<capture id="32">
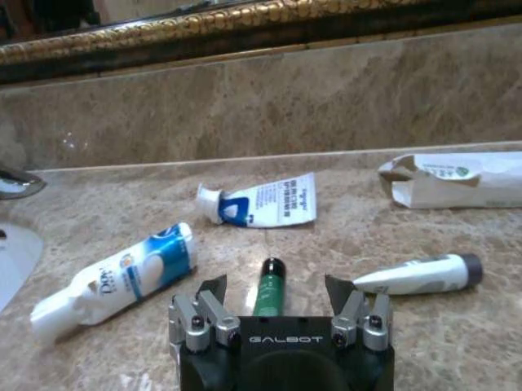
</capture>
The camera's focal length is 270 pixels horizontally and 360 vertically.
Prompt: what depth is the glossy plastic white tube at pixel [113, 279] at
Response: Approximately 23.7 cm.

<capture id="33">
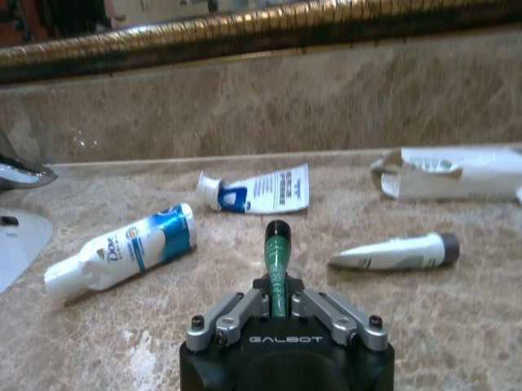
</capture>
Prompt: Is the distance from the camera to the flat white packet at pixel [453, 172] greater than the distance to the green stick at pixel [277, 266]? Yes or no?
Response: Yes

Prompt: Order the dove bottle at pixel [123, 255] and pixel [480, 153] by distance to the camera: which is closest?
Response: That would be the dove bottle at pixel [123, 255].

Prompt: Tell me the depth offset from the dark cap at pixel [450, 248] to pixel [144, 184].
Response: Around 21.5 cm deeper.

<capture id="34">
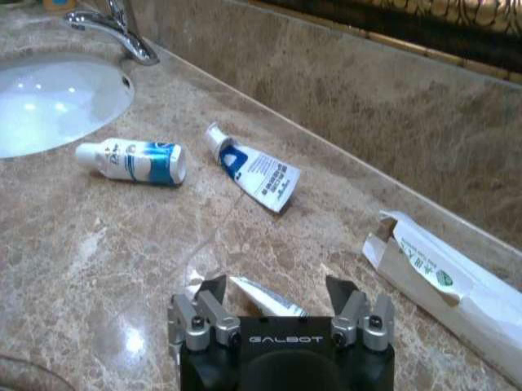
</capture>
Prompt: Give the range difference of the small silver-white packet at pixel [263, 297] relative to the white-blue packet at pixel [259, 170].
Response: Roughly -12.5 cm.

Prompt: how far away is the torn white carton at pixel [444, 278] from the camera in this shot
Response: I'd say 22.7 cm.

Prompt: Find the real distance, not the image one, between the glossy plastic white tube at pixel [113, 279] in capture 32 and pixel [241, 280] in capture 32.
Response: That's roughly 11.7 cm.

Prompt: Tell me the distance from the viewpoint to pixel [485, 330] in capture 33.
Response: Close to 19.4 cm.

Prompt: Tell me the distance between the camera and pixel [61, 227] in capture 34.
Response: 30.3 cm from the camera.

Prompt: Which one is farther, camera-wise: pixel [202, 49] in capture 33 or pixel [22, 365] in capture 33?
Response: Looks like pixel [202, 49] in capture 33.

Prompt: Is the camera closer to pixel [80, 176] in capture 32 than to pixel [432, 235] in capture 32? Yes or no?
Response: No

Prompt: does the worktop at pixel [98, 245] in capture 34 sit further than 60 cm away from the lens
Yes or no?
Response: No

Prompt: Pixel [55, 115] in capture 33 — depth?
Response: About 52.7 cm.

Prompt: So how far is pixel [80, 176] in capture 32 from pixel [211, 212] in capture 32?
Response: I get 33.7 cm.

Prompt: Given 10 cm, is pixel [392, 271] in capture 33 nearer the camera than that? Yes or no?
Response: No

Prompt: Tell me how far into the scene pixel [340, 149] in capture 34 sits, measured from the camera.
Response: 41.0 cm or so.

